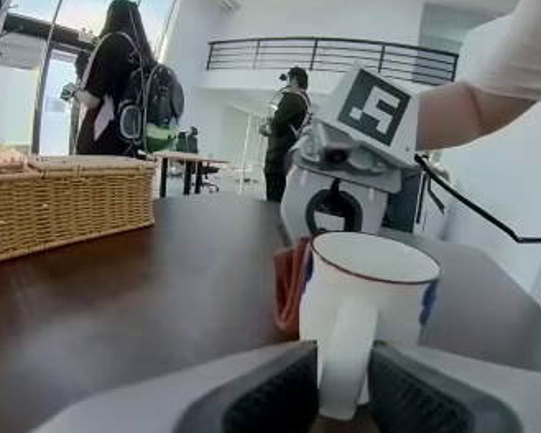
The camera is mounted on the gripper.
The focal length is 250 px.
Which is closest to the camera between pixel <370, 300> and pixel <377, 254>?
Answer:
Pixel <370, 300>, I think.
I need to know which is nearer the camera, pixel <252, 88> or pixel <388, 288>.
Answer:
pixel <388, 288>
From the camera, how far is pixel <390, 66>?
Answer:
It's about 3.99 meters away.
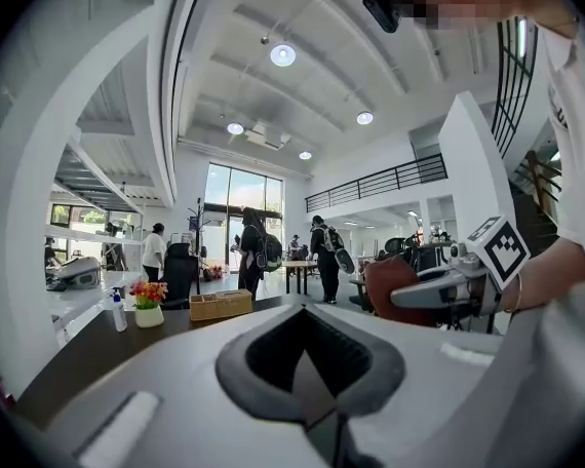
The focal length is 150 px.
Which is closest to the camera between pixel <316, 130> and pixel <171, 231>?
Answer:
Pixel <171, 231>, I think.
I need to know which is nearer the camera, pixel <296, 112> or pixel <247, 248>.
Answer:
pixel <247, 248>
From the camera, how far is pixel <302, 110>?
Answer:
It's about 4.26 meters away.
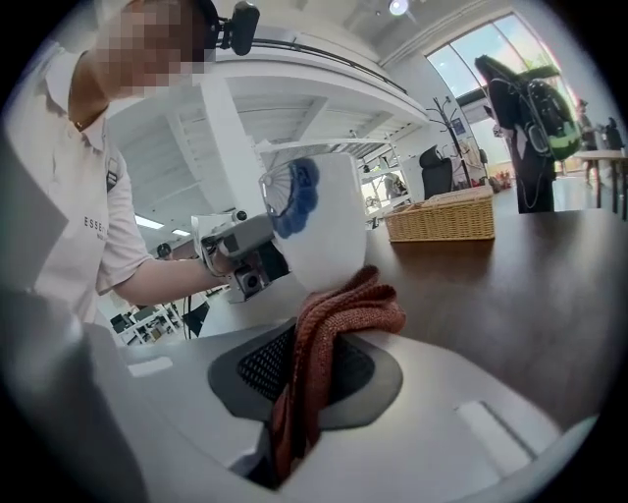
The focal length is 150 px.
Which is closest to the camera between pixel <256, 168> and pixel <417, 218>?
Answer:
Pixel <417, 218>, I think.
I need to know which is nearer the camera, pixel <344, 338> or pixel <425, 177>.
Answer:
pixel <344, 338>
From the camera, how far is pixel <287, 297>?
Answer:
It's about 0.39 meters away.
